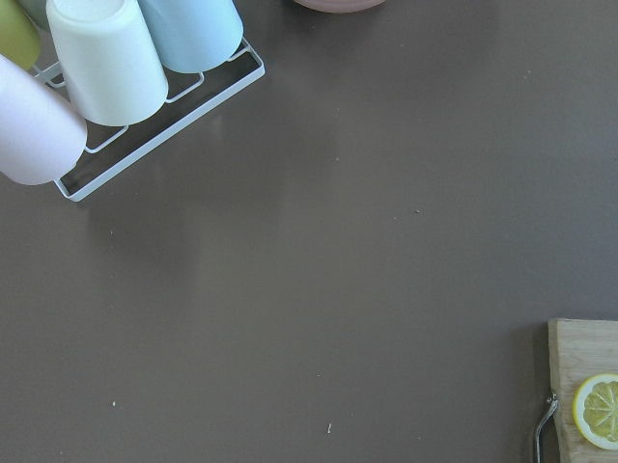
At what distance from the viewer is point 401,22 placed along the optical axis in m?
0.47

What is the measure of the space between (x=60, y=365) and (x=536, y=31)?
572mm

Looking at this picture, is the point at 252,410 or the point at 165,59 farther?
the point at 252,410

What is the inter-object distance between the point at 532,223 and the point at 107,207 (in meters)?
0.41

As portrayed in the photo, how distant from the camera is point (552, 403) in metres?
0.38

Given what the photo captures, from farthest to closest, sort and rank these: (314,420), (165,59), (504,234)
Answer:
(504,234)
(314,420)
(165,59)

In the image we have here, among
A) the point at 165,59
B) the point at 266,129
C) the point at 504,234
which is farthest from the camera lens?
the point at 266,129

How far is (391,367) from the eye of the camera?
1.314 ft

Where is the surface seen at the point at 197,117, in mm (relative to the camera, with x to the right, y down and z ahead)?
(-114, -120, 459)

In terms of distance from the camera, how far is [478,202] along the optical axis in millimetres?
429

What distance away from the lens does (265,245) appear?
42.9 cm

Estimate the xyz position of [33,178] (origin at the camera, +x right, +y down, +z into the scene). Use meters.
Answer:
(-0.216, -0.043, 0.351)

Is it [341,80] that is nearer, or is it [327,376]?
[327,376]

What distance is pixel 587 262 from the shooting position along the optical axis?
0.41 m

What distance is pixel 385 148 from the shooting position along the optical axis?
44.5cm

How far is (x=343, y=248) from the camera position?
42.5 centimetres

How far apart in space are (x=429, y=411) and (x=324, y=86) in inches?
12.88

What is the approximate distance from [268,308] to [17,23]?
323mm

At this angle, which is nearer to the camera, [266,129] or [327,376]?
[327,376]

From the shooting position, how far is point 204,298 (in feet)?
1.38

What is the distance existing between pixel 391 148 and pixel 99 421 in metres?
0.37

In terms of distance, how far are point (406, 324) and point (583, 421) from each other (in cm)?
15.8

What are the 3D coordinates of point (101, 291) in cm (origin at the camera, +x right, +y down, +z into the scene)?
(-19.7, 5.5, 42.5)
